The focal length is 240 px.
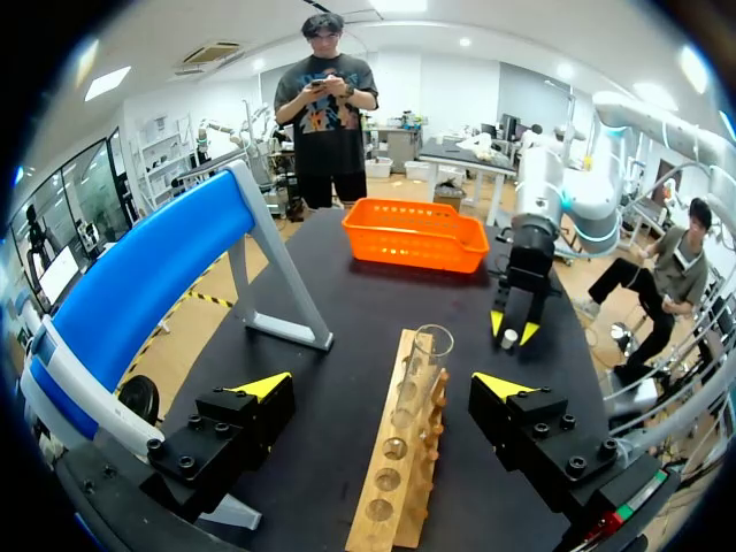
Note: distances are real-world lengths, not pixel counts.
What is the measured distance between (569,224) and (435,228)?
130.62 inches

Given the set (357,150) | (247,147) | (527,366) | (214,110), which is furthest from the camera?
(214,110)

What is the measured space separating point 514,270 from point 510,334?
10.0cm

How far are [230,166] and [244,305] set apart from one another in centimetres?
22.6

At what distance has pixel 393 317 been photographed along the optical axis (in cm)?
40.4

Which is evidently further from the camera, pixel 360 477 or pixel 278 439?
pixel 278 439

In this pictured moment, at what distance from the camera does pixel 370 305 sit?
0.425 m

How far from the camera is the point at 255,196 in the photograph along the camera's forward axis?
0.219m

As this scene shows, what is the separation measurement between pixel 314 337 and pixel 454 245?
0.296 metres

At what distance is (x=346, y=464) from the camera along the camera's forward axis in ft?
0.755

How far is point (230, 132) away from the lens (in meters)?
1.819

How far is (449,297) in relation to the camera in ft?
1.440

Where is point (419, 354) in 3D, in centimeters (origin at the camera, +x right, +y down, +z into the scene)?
(2.1, 3.6, 12.7)

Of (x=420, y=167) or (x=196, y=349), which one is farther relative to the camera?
(x=420, y=167)

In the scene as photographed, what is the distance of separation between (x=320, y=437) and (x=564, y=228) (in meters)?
3.439

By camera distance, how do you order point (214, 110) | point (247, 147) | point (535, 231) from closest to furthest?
point (535, 231) → point (247, 147) → point (214, 110)

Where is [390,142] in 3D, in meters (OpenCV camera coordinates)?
(0.166, -2.262, 3.301)

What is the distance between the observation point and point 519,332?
0.372 m

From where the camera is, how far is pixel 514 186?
11.775ft

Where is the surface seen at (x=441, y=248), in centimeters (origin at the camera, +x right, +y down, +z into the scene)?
(11.7, -7.5, 45.3)

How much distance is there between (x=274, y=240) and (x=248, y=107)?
300.0 cm

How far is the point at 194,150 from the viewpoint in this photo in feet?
9.739

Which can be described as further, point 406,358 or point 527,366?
point 527,366
